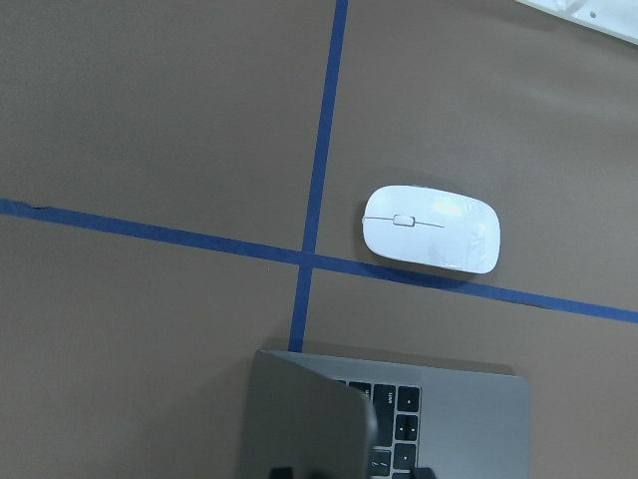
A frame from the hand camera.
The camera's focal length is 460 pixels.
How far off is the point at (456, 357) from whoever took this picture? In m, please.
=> ~0.351 metres
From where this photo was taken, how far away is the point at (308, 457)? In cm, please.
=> ~20.8 centimetres
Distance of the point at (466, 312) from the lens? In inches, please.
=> ~14.1 inches
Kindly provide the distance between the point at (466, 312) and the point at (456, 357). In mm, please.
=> ~35 millimetres
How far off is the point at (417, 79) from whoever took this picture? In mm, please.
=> ~382 millimetres
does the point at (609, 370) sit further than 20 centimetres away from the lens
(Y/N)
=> Y
